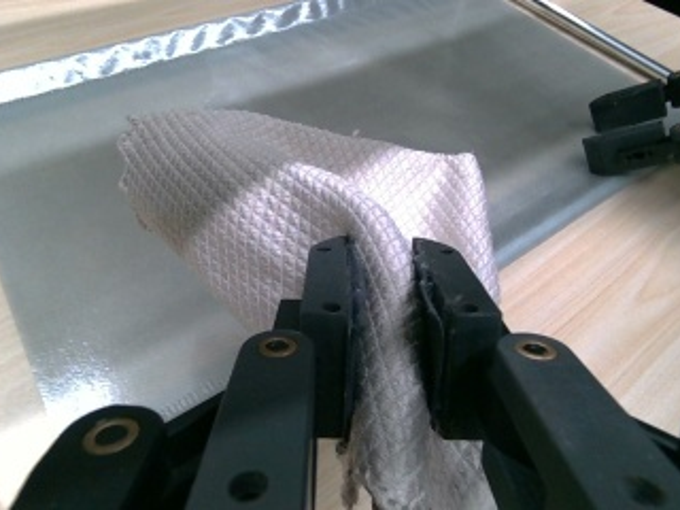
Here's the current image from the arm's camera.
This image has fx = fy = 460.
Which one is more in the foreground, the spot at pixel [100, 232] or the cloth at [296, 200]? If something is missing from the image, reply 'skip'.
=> The closer one is the cloth at [296, 200].
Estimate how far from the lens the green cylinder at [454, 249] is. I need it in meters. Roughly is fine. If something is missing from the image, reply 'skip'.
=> skip
